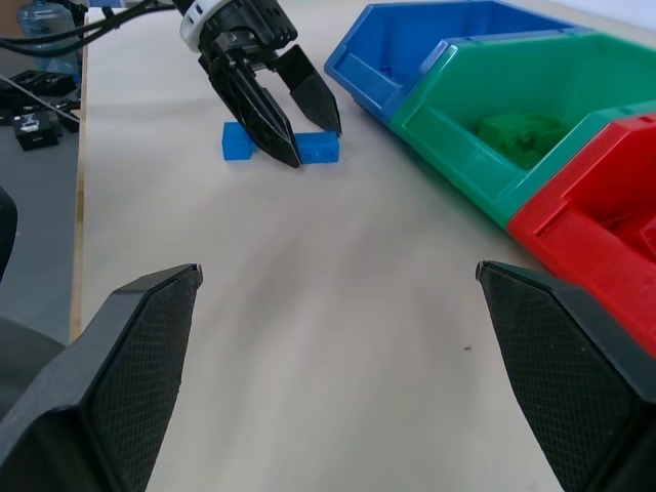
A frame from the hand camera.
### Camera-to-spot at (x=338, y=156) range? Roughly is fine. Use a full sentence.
The spot at (x=338, y=156) has a depth from the camera of 0.30 meters.

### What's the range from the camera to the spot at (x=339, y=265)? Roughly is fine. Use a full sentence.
From the lens, the spot at (x=339, y=265) is about 0.22 meters away.

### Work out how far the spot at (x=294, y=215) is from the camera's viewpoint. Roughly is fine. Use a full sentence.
As far as I can tell, the spot at (x=294, y=215) is 0.25 meters from the camera.

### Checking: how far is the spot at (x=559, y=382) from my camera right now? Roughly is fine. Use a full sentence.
The spot at (x=559, y=382) lies at roughly 0.07 meters from the camera.

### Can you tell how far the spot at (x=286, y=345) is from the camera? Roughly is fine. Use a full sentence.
As far as I can tell, the spot at (x=286, y=345) is 0.18 meters from the camera.

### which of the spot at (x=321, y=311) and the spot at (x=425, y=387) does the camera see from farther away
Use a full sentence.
Of the pair the spot at (x=321, y=311) and the spot at (x=425, y=387), the one farther out is the spot at (x=321, y=311).

